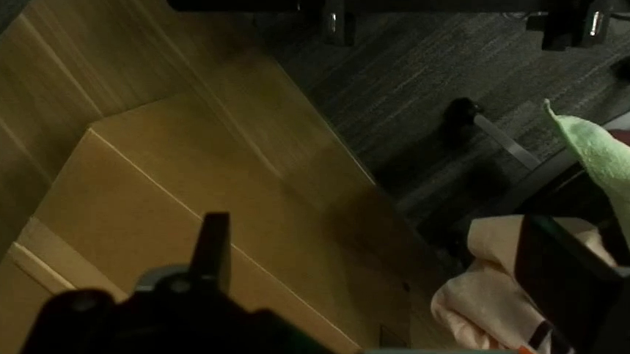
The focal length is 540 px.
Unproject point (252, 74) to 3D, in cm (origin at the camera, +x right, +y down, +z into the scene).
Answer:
(-9.6, -15.7, 81.1)

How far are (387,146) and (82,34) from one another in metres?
0.948

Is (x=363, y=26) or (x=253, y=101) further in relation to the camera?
(x=363, y=26)

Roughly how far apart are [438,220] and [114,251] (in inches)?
45.57

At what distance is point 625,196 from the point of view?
0.440 metres

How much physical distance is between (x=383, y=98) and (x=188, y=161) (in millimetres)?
950

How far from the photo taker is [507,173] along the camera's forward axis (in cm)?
154.1

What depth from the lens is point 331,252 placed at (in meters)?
0.749

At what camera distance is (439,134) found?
1538 mm

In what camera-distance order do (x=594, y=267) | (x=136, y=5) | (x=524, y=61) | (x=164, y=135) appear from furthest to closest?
(x=524, y=61)
(x=136, y=5)
(x=164, y=135)
(x=594, y=267)

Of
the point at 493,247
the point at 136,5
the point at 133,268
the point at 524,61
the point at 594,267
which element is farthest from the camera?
the point at 524,61

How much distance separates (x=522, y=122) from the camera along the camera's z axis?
1498mm

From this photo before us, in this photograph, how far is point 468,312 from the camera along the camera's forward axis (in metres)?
0.535

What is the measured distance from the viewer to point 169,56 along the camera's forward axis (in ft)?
2.701

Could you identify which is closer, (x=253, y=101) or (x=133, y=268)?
(x=133, y=268)

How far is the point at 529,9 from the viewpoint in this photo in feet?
1.673

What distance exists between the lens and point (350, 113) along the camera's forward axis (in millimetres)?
1560

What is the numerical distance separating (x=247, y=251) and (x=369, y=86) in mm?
1016

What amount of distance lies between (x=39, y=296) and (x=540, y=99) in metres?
1.298

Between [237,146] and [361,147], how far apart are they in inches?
31.46

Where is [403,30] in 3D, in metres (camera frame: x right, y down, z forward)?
(0.238, -0.401, 1.475)

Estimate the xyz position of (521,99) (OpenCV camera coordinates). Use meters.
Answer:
(0.551, -0.210, 1.482)

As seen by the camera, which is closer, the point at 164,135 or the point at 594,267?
the point at 594,267
